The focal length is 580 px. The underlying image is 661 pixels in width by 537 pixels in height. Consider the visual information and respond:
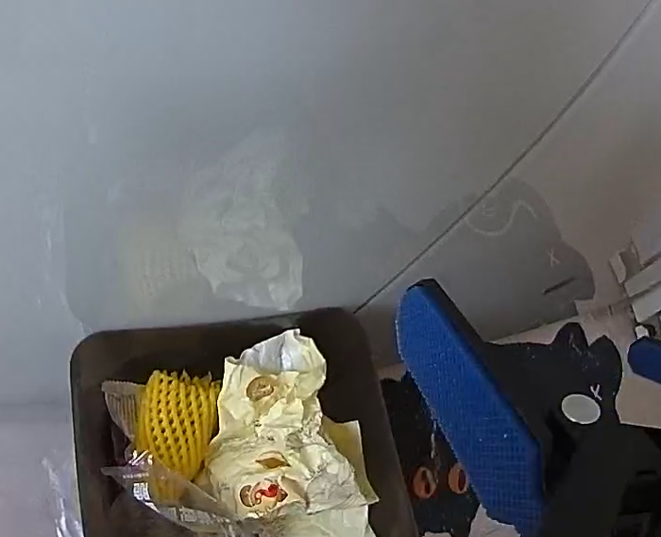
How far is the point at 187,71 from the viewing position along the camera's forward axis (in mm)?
151

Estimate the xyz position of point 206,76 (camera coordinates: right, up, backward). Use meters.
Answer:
(-0.034, 0.054, -0.155)

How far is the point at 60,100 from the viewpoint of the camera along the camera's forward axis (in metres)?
0.15

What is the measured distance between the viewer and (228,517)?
36.7cm

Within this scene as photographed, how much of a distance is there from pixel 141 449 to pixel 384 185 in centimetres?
23.3

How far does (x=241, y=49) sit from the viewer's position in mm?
148

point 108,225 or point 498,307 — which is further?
point 498,307

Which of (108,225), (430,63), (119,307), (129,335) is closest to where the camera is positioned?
(430,63)

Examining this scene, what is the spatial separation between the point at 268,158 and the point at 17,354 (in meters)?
0.28

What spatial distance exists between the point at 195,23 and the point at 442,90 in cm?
9.5

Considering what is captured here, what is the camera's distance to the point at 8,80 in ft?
0.43

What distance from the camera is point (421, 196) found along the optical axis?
10.78 inches

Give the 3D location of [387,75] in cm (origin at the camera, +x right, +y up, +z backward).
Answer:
(2.0, 6.0, -17.9)

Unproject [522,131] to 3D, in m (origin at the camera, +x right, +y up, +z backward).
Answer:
(0.087, 0.054, -0.243)

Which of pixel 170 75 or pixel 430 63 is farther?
pixel 430 63

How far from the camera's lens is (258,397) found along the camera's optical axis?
37.3cm

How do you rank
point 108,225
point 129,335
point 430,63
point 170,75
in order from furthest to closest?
point 129,335 > point 108,225 > point 430,63 > point 170,75

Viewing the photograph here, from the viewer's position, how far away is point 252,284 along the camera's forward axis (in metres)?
0.32

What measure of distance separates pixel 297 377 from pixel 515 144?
0.20 m

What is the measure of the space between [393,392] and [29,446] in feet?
1.57

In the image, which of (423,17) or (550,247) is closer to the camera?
(423,17)

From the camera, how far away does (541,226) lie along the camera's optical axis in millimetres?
377

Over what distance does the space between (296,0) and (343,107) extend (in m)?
0.06
